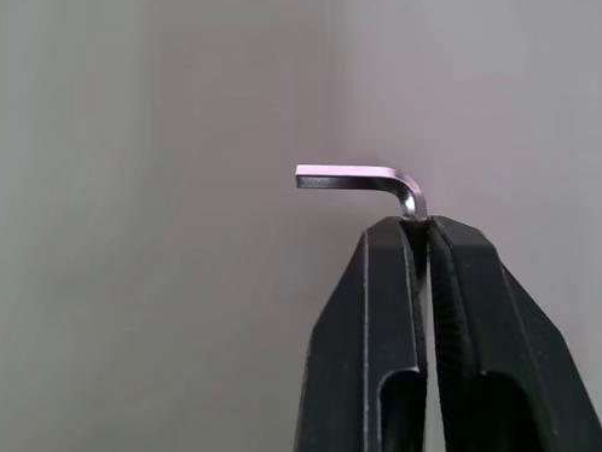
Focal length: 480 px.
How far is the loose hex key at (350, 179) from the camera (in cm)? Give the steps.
Physical size ≈ 2.6 cm
Edge pixels: (298, 164), (424, 200)
Apparent size = √((424 - 298)² + (200 - 164)²) = 131 px
Depth = focal length · physical size / apparent size = 480 · 2.6 / 131 = 9.5 cm
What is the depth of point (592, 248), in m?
0.110
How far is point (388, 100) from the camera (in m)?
0.114
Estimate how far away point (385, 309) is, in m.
0.066
